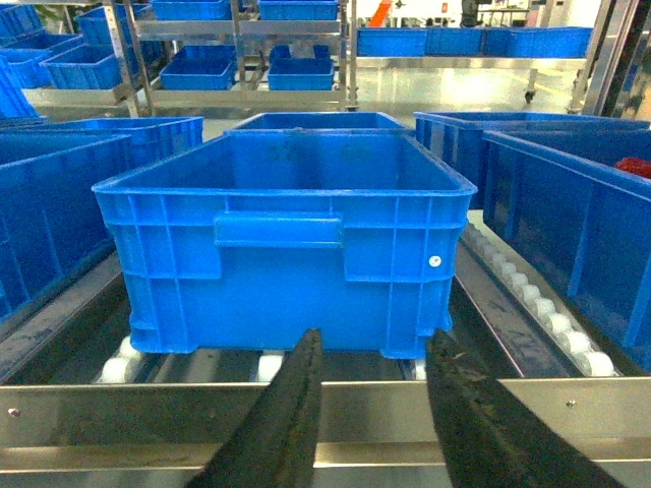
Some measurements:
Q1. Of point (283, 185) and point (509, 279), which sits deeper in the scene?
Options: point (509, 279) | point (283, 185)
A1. point (283, 185)

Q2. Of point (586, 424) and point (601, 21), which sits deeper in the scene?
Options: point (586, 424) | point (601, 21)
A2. point (601, 21)

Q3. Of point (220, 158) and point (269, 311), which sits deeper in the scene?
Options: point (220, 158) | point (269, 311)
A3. point (220, 158)

